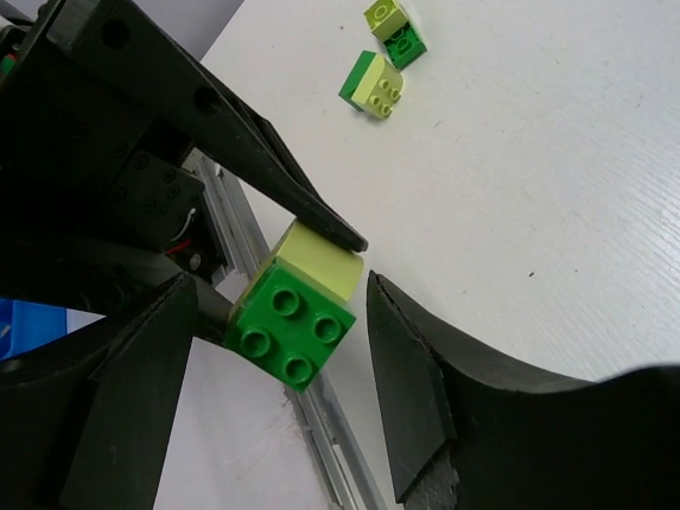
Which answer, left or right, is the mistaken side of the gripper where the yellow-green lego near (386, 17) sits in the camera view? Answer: left
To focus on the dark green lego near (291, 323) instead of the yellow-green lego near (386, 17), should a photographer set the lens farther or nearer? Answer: nearer
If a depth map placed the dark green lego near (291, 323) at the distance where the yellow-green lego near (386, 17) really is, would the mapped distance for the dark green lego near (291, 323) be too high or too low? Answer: too high
